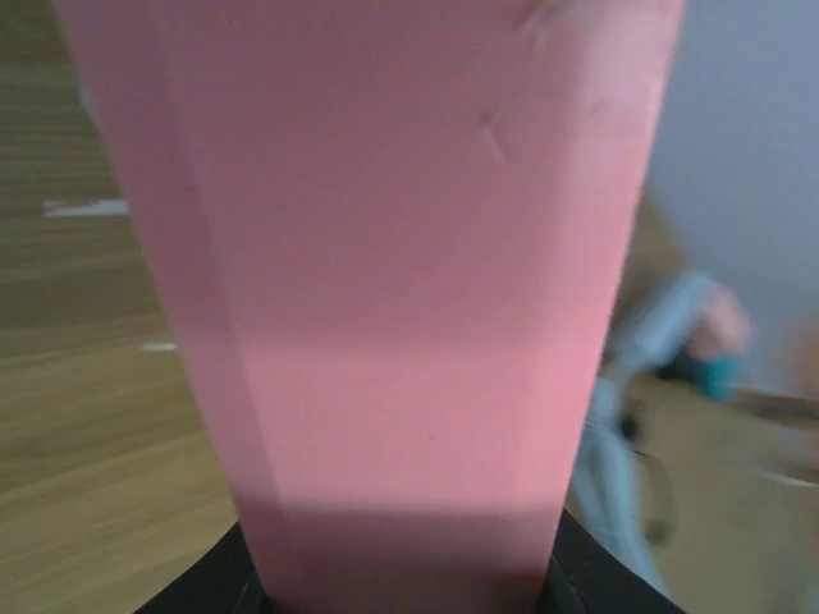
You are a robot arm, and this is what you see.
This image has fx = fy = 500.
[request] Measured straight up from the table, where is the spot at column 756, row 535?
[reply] Its height is 0.0 centimeters.
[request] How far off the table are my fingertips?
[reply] The drop is 18.9 centimeters.
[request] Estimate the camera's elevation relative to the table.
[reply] It's 27.3 centimeters up.
